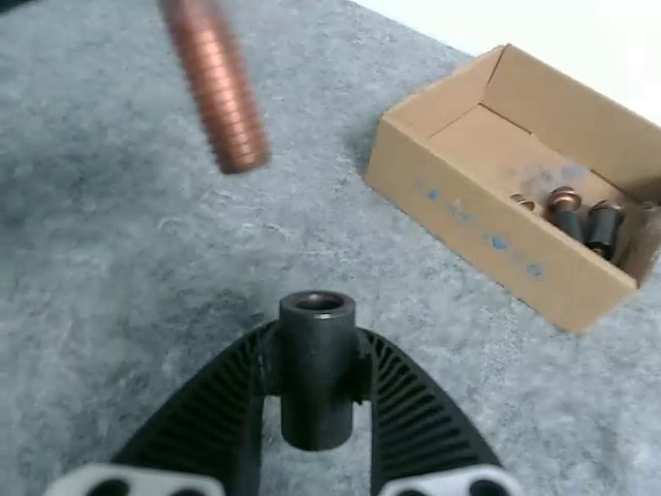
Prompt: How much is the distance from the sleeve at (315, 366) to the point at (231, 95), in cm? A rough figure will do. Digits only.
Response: 7

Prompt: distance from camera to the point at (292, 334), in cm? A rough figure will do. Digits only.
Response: 11

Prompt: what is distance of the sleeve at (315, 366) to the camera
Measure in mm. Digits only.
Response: 112

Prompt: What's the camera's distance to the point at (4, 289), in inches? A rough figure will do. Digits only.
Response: 8

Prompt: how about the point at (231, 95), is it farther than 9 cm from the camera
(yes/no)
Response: No.

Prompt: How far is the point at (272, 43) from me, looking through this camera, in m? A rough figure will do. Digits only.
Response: 0.38

